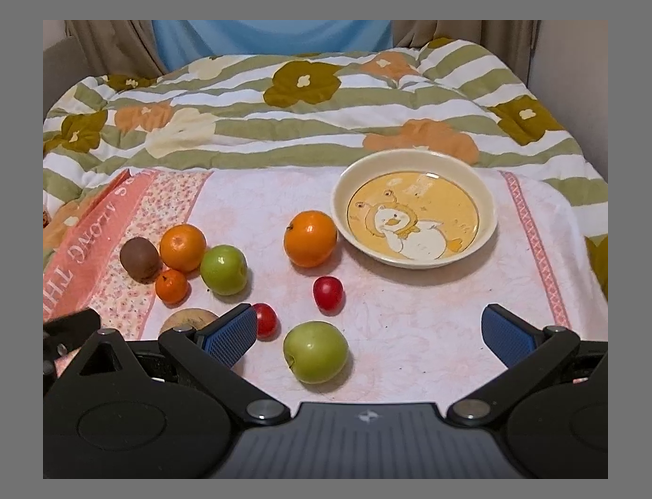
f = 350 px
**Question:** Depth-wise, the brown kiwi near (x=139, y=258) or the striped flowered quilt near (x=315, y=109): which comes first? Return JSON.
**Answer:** {"answer": "brown kiwi"}

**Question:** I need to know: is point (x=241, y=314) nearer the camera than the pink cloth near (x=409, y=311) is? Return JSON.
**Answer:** {"answer": true}

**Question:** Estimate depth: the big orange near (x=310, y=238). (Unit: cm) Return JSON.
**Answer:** {"answer_cm": 36}

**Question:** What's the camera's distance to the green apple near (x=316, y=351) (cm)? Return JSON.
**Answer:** {"answer_cm": 28}

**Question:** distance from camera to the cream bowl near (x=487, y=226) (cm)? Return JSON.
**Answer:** {"answer_cm": 37}

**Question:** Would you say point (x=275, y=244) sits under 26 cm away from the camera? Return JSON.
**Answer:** {"answer": false}

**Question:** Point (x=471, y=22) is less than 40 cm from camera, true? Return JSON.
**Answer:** {"answer": false}

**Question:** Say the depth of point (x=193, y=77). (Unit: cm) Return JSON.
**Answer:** {"answer_cm": 124}

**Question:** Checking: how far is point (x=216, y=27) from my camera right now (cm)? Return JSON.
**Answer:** {"answer_cm": 136}

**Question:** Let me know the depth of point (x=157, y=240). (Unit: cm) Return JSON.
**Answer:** {"answer_cm": 45}

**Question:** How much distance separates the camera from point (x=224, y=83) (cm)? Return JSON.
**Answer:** {"answer_cm": 114}

